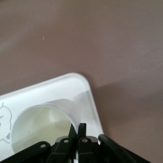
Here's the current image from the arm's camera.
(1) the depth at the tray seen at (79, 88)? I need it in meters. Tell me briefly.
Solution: The tray seen at (79, 88) is at a depth of 0.252 m.
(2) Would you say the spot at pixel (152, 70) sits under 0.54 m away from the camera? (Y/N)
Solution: Y
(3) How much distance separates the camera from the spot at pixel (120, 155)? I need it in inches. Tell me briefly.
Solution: The spot at pixel (120, 155) sits 3.7 in from the camera.
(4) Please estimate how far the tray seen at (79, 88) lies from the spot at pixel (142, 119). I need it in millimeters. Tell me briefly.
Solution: The tray seen at (79, 88) and the spot at pixel (142, 119) are 130 mm apart.
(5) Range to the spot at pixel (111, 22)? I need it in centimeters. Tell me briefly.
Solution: Looking through the camera, the spot at pixel (111, 22) is about 24.5 cm away.
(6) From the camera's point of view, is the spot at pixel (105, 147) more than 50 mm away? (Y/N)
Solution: Y
